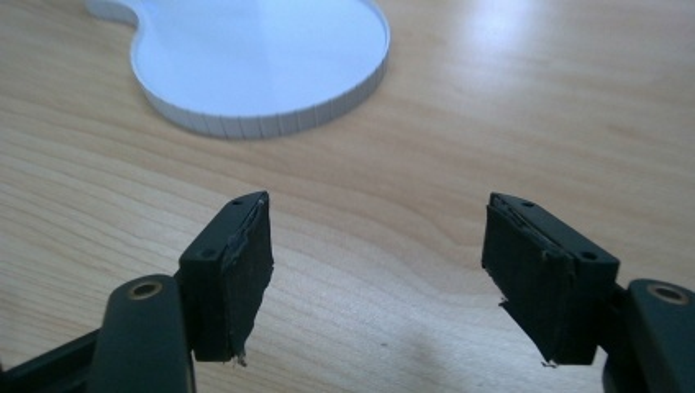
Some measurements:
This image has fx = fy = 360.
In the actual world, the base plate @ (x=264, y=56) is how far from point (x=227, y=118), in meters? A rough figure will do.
Around 0.06 meters.
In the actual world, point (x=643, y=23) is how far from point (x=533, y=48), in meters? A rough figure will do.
Around 0.10 meters.
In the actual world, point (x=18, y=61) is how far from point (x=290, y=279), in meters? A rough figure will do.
Around 0.25 meters.
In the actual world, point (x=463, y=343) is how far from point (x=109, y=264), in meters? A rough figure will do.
Around 0.15 meters.
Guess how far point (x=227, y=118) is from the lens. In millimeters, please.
Estimated at 192 millimeters.
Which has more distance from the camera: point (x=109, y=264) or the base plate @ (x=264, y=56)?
The base plate @ (x=264, y=56) is more distant.
